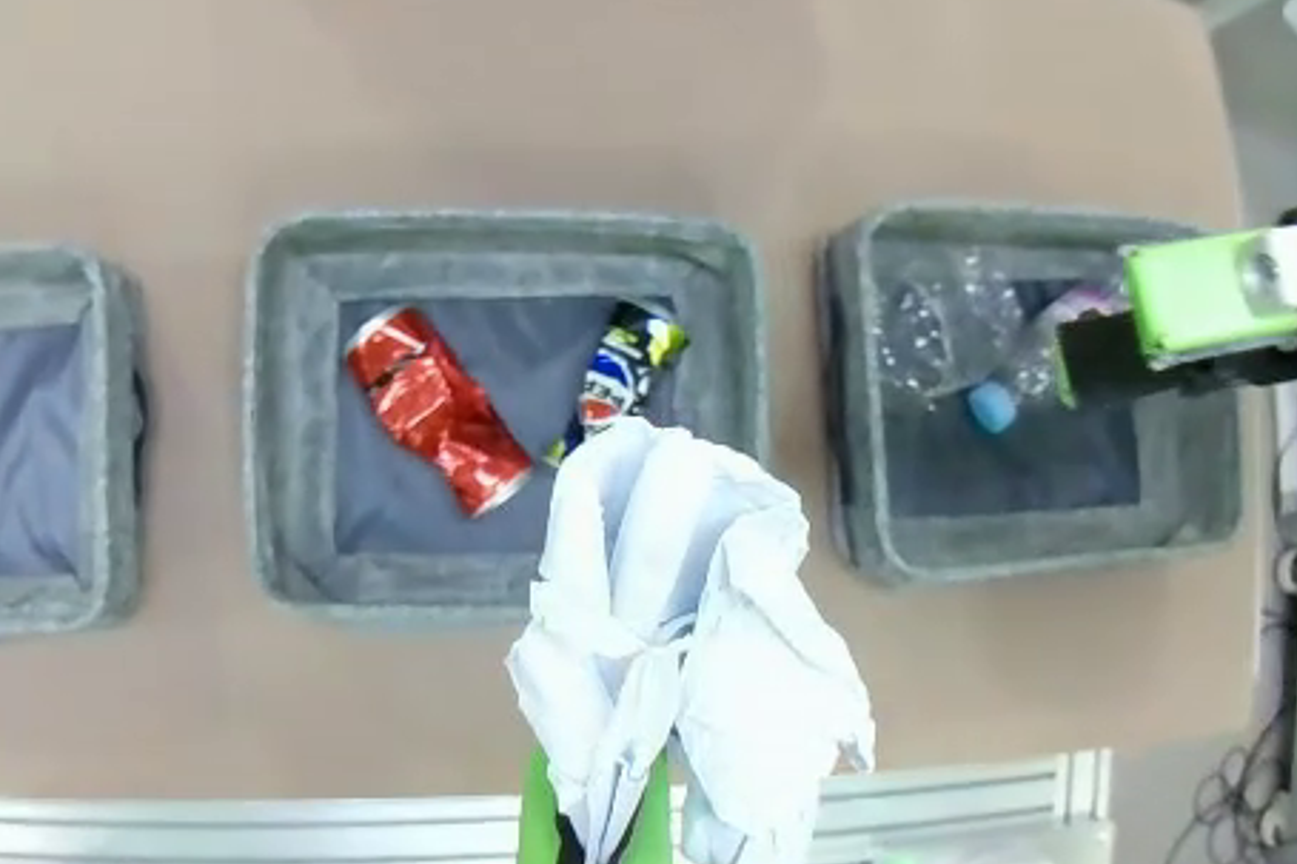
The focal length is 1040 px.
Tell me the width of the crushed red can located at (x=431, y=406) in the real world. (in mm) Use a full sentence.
The width of the crushed red can located at (x=431, y=406) is 58 millimeters.
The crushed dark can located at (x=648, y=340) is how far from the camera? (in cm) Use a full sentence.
Seen from the camera, the crushed dark can located at (x=648, y=340) lies at a depth of 58.5 centimeters.
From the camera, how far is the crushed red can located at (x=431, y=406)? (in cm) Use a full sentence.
In camera coordinates, the crushed red can located at (x=431, y=406) has a depth of 58.4 centimeters.
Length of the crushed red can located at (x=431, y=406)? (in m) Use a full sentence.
The real-world length of the crushed red can located at (x=431, y=406) comes to approximately 0.128 meters.
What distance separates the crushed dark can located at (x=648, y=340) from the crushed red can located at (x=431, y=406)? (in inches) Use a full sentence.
The distance separating the crushed dark can located at (x=648, y=340) and the crushed red can located at (x=431, y=406) is roughly 5.1 inches.
